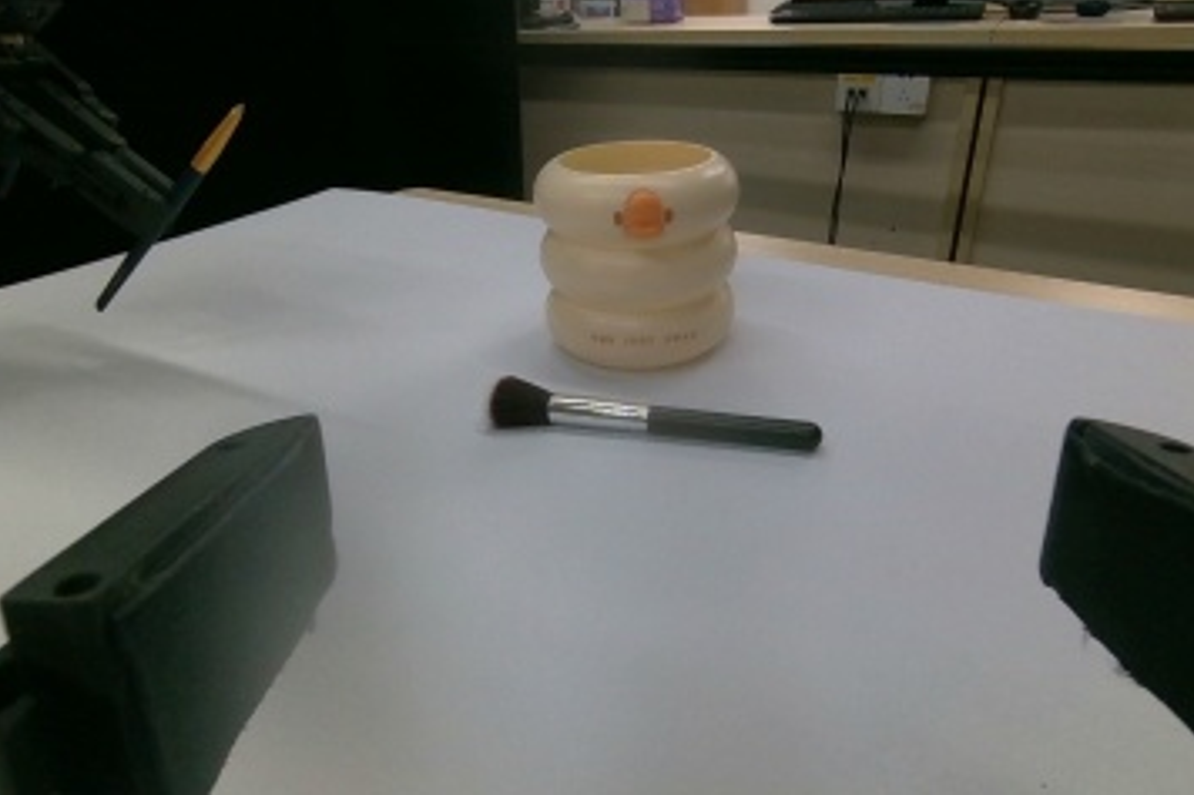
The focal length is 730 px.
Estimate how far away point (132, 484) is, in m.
0.309
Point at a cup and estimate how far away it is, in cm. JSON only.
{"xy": [642, 246], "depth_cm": 33.7}
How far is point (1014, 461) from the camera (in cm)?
29.7
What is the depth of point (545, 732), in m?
0.200
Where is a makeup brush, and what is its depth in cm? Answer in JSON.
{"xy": [659, 424], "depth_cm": 32.0}
